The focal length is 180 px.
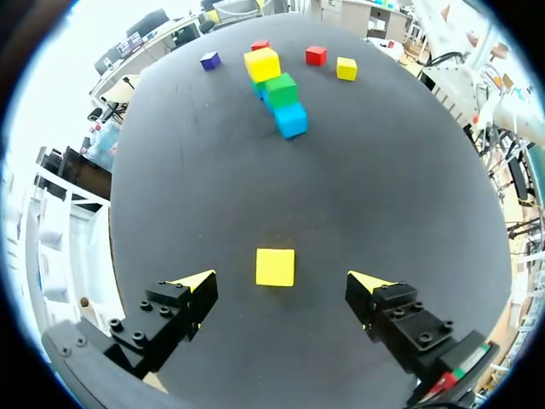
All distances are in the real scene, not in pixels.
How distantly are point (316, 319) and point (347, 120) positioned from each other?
0.242m

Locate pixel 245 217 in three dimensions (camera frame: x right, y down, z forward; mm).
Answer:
(-37, 10, 186)

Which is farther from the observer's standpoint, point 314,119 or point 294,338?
point 314,119

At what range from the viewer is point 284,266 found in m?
0.140

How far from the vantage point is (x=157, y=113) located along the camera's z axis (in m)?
0.266

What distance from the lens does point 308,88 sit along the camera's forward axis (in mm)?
232

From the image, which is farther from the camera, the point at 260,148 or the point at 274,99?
the point at 260,148

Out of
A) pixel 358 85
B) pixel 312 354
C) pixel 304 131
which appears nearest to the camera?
pixel 312 354

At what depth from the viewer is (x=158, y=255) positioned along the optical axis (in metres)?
0.184

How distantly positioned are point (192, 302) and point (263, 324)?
11.1cm

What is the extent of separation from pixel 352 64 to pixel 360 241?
274 millimetres

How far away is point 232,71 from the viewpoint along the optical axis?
10.64 inches

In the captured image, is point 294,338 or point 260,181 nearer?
point 294,338

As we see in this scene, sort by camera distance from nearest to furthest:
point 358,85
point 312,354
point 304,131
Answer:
point 312,354, point 304,131, point 358,85

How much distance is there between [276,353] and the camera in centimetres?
14.3

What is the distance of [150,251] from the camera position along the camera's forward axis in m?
0.187

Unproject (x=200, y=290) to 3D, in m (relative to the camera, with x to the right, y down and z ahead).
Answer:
(-0.044, 0.045, 0.084)

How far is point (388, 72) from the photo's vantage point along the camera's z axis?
0.782 ft

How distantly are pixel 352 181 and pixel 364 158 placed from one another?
37 millimetres

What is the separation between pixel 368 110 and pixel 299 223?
0.640ft

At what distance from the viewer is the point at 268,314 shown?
0.157 meters

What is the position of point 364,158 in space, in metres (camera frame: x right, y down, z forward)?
(0.099, -0.059, 0.191)

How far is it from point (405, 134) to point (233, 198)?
9.85 inches
